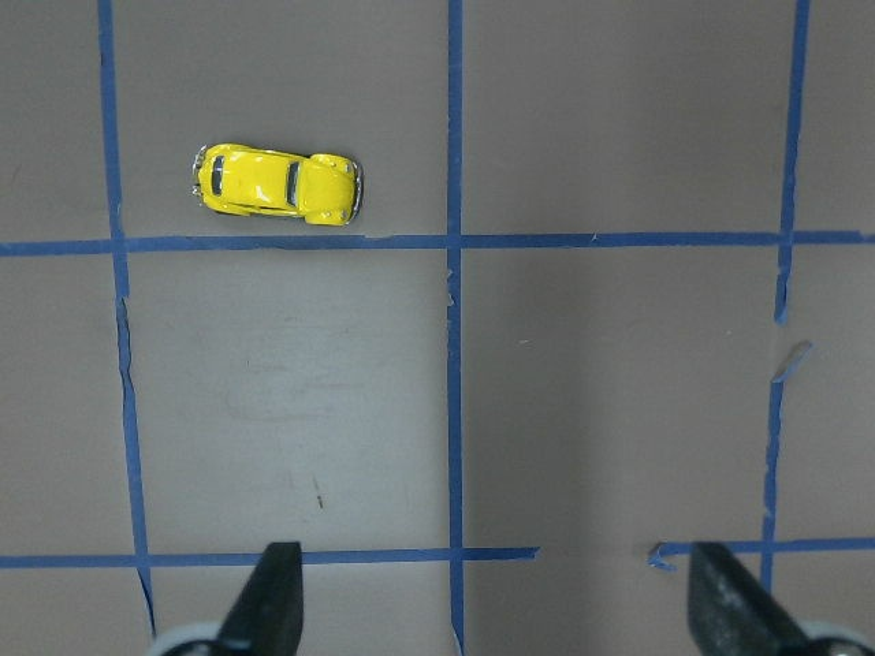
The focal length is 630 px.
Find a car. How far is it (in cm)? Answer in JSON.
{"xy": [241, 181], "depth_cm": 41.3}
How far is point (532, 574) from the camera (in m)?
0.493
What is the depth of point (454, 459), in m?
0.479
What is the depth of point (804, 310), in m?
0.466
